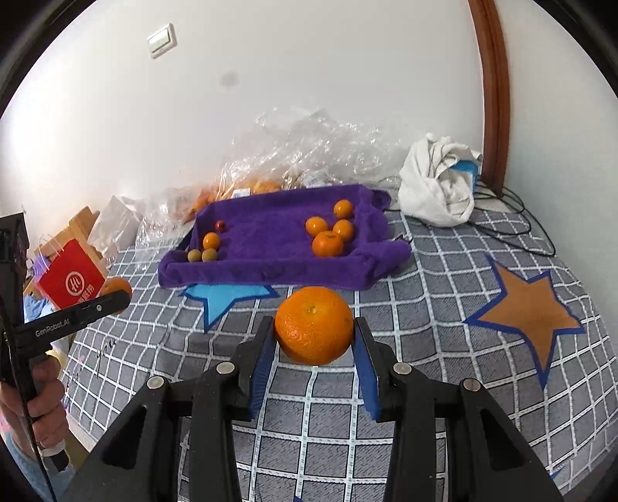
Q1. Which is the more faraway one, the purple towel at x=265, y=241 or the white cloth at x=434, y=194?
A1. That would be the purple towel.

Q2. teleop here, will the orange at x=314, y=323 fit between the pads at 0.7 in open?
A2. No

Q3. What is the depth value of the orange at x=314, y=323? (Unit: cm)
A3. Estimated at 10.5 cm.

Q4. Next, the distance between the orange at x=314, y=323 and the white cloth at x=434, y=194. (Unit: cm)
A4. Roughly 30.9 cm.

